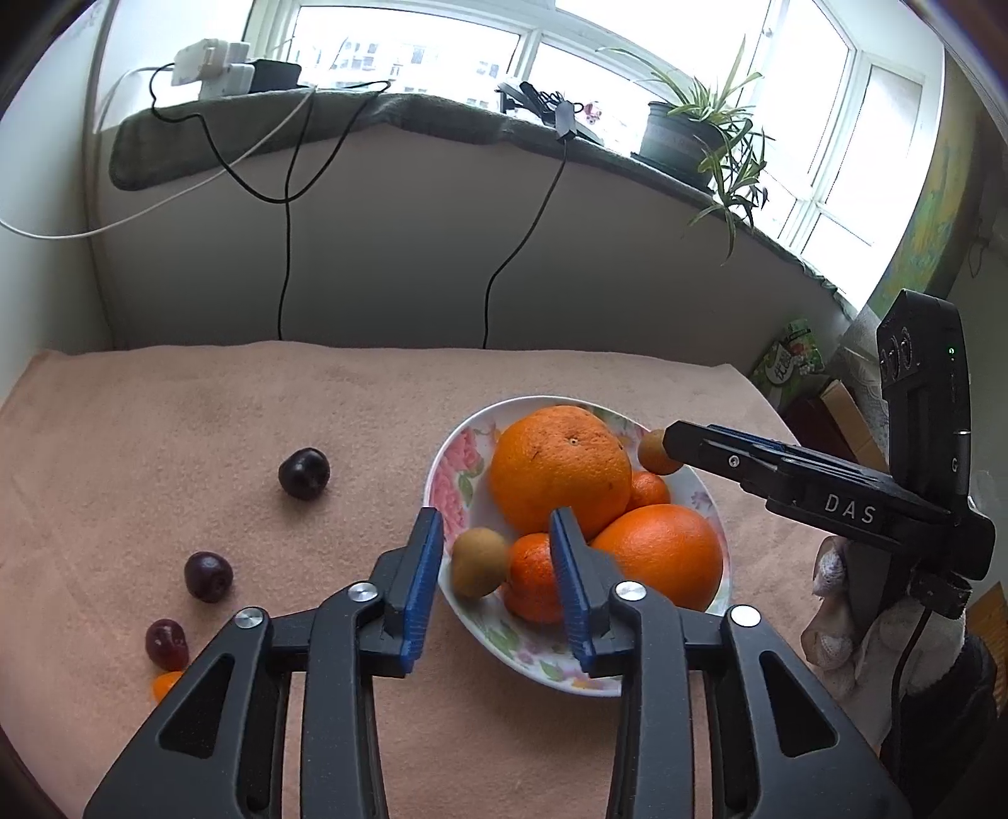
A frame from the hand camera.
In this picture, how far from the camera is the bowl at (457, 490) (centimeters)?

18.9 cm.

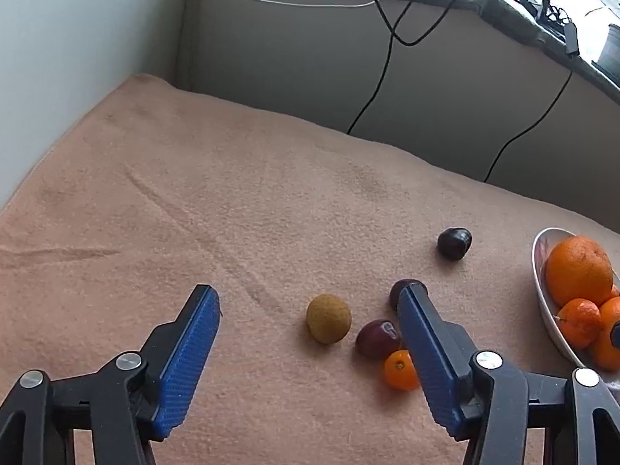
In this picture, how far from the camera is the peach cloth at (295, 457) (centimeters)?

13.4 cm.

